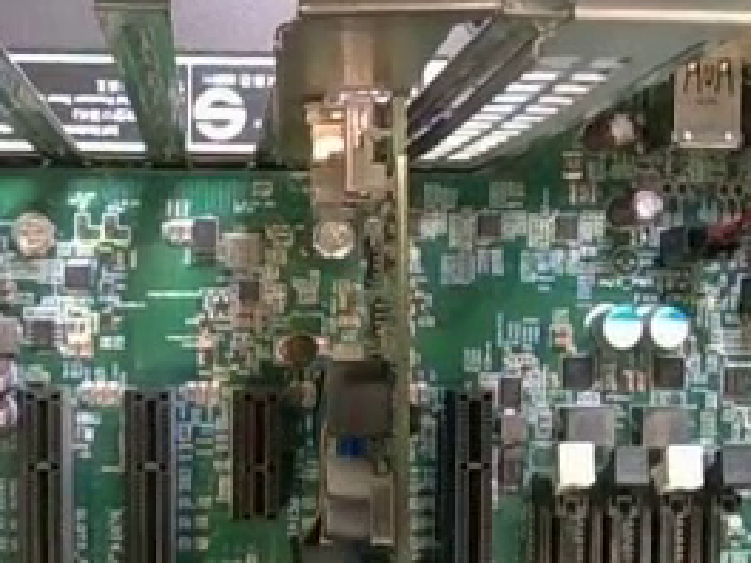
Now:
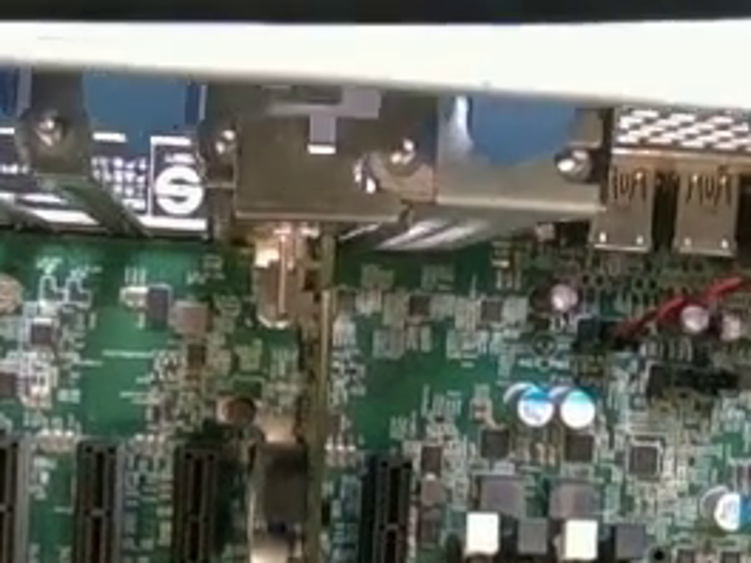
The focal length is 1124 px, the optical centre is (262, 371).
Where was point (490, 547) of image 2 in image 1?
[585, 480]
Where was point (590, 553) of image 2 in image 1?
[695, 480]
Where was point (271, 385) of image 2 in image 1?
[332, 320]
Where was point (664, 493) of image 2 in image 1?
out of view
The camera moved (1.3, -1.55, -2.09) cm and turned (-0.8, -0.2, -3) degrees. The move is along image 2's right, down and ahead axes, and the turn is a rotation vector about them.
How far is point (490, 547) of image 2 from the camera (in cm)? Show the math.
Match in image 1: (585, 480)
Lens distortion: small
Corrected for the turn = (585, 480) rotated by (0.8, 0.2, 3) degrees = (583, 481)
Disparity in x = 583 - 490 = 93 px
Pixels from centre = 583 - 262 = 321 px
Depth = (focal length · move right - pixels from centre · move ahead) / disparity = (1124 · 1.3 - 321 · (-2.09)) / 93 = (1461.2 - (-670.89)) / 93 = 2132.09 / 93 = 22.9 cm
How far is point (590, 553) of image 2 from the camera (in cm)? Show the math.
Match in image 1: (695, 480)
Lens distortion: small
Corrected for the turn = (695, 480) rotated by (0.8, 0.2, 3) degrees = (693, 487)
Disparity in x = 693 - 590 = 103 px
Pixels from centre = 693 - 262 = 431 px
Depth = (focal length · move right - pixels from centre · move ahead) / disparity = (1124 · 1.3 - 431 · (-2.09)) / 103 = (1461.2 - (-900.79)) / 103 = 2361.99 / 103 = 22.9 cm
